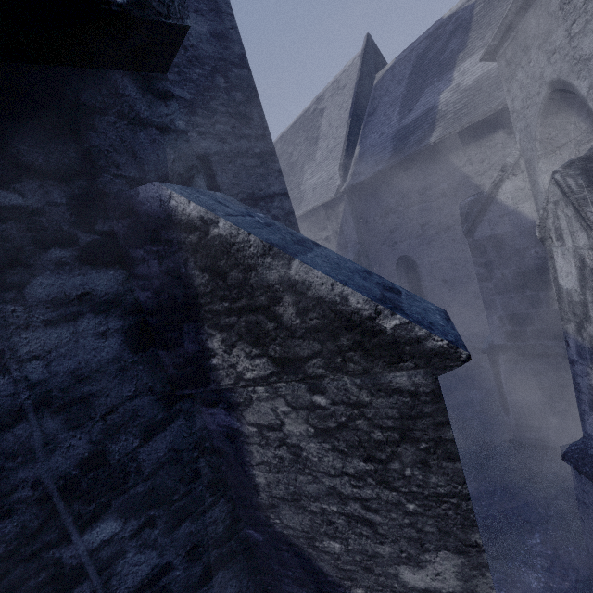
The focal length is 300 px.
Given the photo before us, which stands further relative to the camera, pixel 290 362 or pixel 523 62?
pixel 523 62

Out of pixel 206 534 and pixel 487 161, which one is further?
pixel 487 161

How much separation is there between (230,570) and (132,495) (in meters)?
0.95

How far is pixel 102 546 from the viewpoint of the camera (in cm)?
171

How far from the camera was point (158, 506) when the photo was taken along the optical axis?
1.88m

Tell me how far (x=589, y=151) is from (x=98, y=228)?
4319 millimetres

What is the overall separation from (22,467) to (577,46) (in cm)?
607

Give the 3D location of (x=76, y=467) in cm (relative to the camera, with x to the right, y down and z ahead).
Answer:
(-124, 96, 167)

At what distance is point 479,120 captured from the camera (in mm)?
7773

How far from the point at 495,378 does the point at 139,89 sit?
739 cm

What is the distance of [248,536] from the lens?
7.14 feet

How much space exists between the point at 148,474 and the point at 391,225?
1072cm

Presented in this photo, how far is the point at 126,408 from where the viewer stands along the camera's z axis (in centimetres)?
181

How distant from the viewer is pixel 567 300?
9.67 feet

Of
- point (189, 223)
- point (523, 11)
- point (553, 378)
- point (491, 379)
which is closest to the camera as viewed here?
point (189, 223)

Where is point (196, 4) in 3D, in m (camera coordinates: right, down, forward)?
(-1.57, -4.61, 4.68)

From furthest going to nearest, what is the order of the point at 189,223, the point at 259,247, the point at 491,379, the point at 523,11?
the point at 491,379, the point at 523,11, the point at 189,223, the point at 259,247

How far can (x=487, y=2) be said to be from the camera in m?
8.94

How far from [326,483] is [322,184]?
12.6 metres

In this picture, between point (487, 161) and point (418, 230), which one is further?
point (418, 230)

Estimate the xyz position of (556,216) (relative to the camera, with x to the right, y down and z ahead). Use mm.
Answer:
(2428, -749, 2770)

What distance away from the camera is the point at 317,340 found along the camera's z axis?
1520 mm

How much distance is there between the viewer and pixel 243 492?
2084mm
